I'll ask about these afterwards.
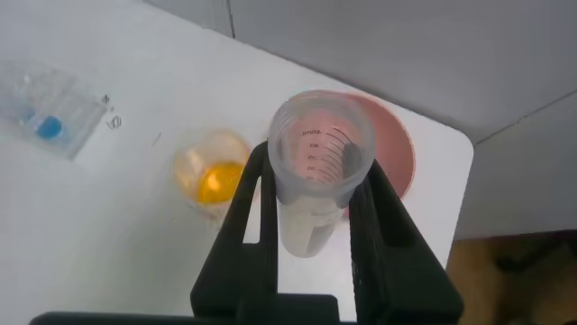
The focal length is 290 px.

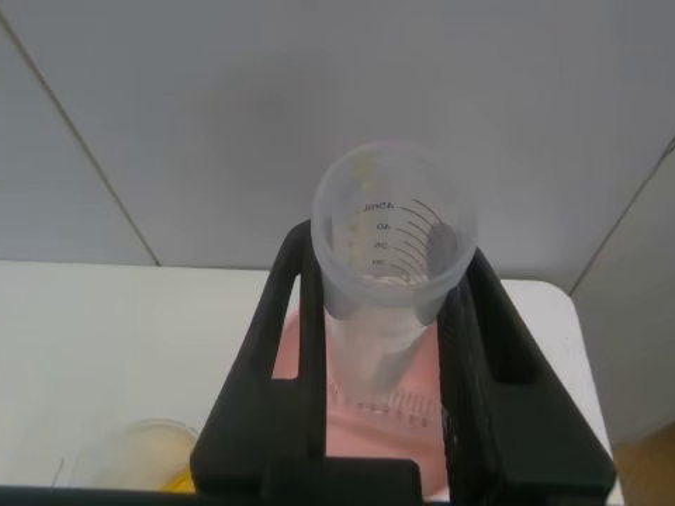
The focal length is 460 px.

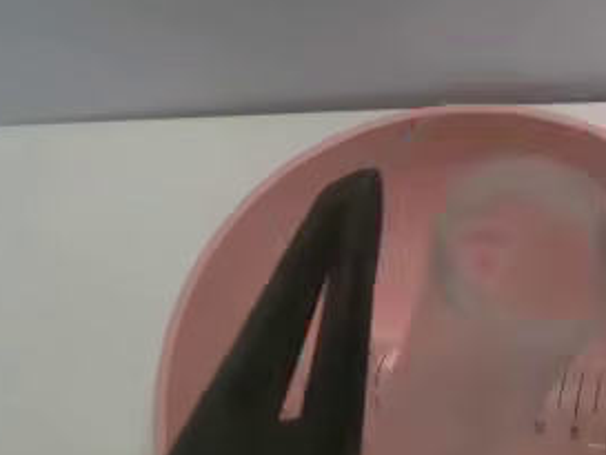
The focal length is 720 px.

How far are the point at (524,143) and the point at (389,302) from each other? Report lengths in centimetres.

The estimated distance from the point at (389,302) to the point at (524,143) is 6.5 cm.

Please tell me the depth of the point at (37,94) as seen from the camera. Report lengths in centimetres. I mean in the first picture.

From where the picture was taken, the point at (37,94) is about 39.3 cm away.

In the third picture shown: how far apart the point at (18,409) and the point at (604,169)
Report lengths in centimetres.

Taking depth into account, the point at (18,409) and the point at (604,169) are 21.0 cm apart.

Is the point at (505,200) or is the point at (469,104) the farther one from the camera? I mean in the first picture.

Between the point at (505,200) and the point at (469,104), the object deeper in the scene is the point at (505,200).

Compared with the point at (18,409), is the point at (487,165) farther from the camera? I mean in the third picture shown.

No.

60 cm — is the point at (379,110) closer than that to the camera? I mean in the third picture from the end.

Yes.

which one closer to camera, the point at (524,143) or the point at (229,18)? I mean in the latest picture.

Of the point at (524,143) and the point at (229,18), the shallower in depth is the point at (524,143).

